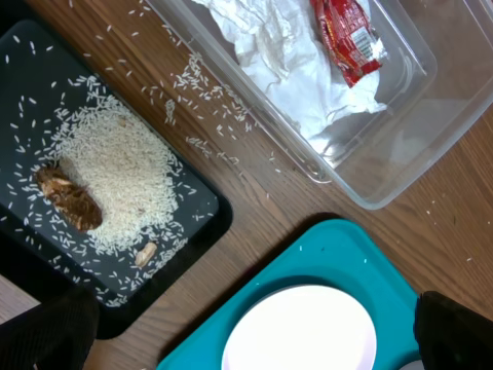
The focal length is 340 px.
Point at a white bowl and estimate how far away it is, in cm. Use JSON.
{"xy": [305, 330], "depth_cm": 39.6}
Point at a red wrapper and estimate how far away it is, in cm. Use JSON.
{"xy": [351, 39], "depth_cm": 32.2}
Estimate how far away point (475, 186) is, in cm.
41.5
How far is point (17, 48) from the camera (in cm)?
28.6
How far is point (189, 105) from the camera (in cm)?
32.6
